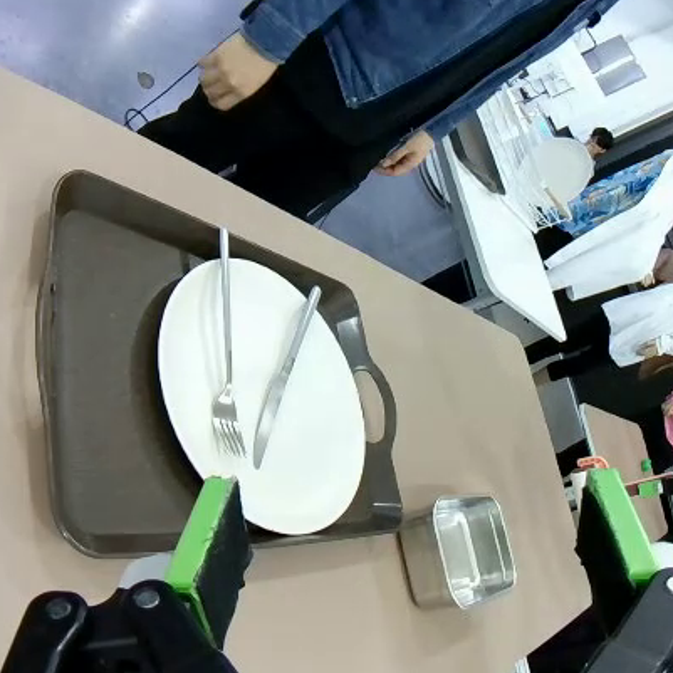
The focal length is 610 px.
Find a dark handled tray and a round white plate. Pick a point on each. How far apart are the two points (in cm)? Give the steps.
Dark handled tray: pixel (125, 482), depth ≈ 38.4 cm
Round white plate: pixel (302, 485), depth ≈ 52.3 cm
Difference across the image ≈ 10.9 cm
Depth difference = 52.3 - 38.4 = 13.9 cm
Total distance = √(difference across the image² + depth difference²) = √(10.9² + 13.9²) = 17.7 cm
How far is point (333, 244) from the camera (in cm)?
77.0
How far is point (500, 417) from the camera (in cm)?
104.3
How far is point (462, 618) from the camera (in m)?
0.683
